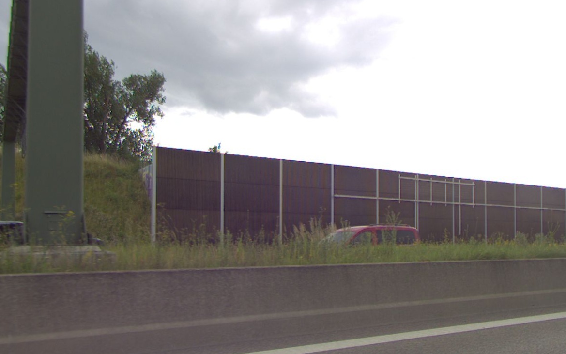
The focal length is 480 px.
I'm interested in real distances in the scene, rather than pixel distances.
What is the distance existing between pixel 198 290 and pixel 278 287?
46.5 inches

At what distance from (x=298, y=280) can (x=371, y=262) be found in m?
1.42

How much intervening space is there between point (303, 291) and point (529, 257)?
5528 millimetres

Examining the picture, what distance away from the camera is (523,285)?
30.6 feet

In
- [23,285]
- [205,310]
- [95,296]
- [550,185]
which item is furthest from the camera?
[550,185]

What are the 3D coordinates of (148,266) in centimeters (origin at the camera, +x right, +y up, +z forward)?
(-179, -114, 619)

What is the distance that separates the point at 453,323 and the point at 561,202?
59.9 m

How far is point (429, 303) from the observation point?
780cm

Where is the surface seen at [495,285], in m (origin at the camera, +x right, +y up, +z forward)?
(3.92, -1.93, 8.83)

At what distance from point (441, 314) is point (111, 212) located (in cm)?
3103

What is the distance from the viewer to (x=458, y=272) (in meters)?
8.42

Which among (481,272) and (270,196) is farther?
(270,196)

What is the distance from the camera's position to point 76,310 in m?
4.98

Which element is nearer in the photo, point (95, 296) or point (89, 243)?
point (95, 296)

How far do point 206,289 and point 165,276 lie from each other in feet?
1.87

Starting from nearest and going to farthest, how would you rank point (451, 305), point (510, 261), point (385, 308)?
point (385, 308) < point (451, 305) < point (510, 261)

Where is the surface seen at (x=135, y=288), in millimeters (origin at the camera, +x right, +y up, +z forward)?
(-1715, -1236, 5379)

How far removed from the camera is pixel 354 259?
296 inches

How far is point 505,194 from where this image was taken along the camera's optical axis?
52585mm

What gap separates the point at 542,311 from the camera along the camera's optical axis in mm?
8295

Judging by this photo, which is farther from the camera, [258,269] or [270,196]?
[270,196]

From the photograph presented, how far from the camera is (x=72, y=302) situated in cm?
499

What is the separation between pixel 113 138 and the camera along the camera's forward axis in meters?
75.0
